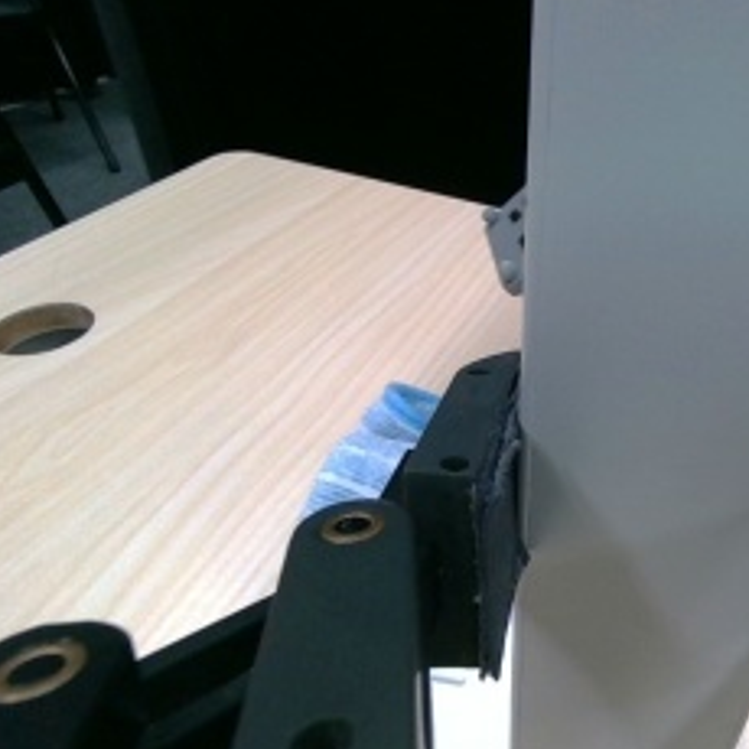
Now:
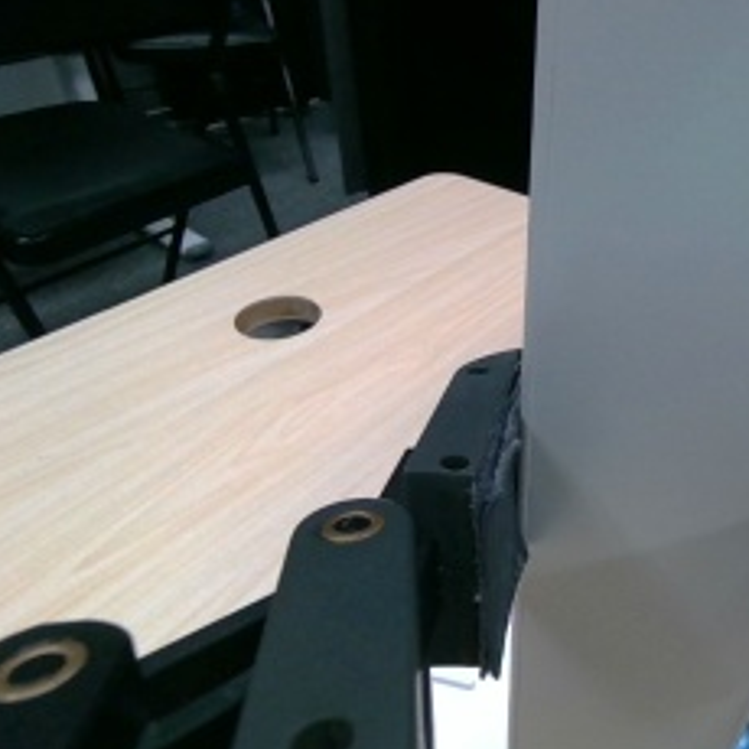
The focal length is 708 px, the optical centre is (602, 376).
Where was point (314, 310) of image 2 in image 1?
[87, 317]
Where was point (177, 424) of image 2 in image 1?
out of view
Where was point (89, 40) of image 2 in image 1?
out of view
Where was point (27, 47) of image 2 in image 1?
out of view
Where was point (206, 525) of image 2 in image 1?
out of view
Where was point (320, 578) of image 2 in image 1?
on the gripper
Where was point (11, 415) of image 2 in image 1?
out of view
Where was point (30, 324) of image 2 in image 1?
out of view
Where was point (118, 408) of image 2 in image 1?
out of view
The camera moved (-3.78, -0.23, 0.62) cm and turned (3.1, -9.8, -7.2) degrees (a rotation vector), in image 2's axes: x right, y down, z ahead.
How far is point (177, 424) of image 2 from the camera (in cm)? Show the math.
In image 1: out of view, so can't triangulate
Depth: about 34.7 cm
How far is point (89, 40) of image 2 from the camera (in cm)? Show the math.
In image 1: out of view, so can't triangulate
Depth: about 102.4 cm
